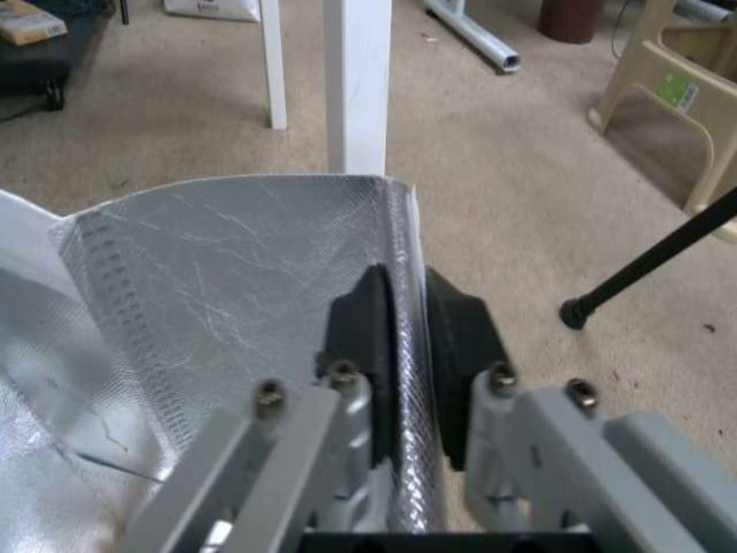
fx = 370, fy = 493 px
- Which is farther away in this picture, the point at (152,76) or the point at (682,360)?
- The point at (152,76)
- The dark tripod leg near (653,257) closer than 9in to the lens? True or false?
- False
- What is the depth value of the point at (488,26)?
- Approx. 51.0in
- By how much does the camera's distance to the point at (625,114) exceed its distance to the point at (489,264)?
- Approx. 14.2in
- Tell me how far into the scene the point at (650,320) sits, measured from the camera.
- Approx. 19.9in
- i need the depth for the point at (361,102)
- Approx. 9.2in
